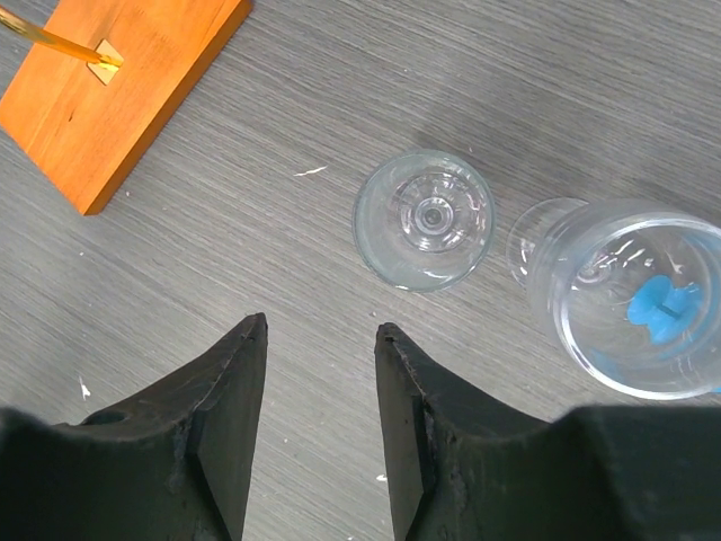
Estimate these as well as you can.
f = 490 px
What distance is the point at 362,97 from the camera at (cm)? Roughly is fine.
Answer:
34
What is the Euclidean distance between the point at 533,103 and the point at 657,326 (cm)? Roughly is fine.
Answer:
19
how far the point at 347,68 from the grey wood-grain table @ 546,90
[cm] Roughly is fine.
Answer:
13
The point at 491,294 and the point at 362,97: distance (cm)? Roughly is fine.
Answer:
16
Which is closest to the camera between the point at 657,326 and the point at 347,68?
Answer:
point at 657,326
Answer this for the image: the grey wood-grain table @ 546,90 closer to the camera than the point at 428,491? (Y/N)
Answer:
N
